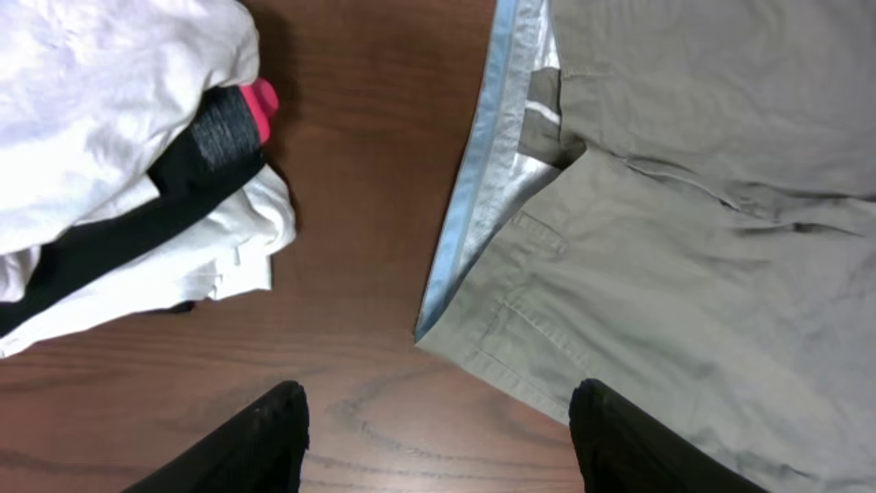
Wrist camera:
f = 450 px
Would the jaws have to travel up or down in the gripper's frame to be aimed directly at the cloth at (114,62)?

It's up in the gripper's frame.

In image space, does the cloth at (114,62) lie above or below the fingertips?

In the photo, the cloth at (114,62) is above the fingertips.

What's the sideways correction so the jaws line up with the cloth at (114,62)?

17.0cm left, approximately.

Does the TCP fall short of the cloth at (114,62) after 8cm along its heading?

yes

